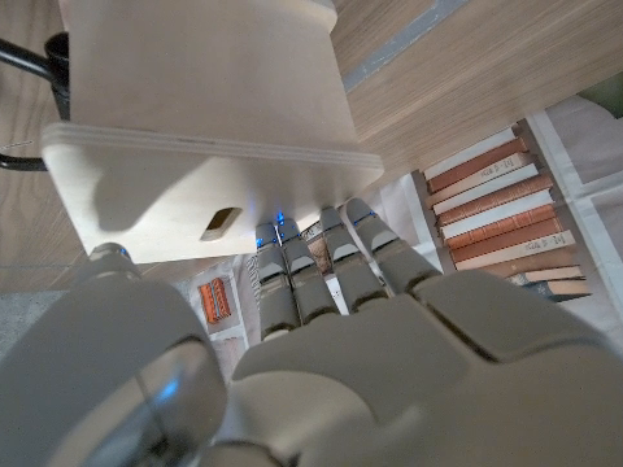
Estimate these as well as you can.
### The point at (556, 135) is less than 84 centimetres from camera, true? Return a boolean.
True

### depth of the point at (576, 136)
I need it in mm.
The depth is 382 millimetres.

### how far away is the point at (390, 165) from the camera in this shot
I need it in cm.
That's 43.5 centimetres.

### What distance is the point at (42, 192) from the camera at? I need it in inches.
I'd estimate 10.5 inches.

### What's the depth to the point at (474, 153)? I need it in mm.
Roughly 444 millimetres from the viewpoint.

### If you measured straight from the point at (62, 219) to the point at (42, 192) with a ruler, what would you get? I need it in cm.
~6.7 centimetres

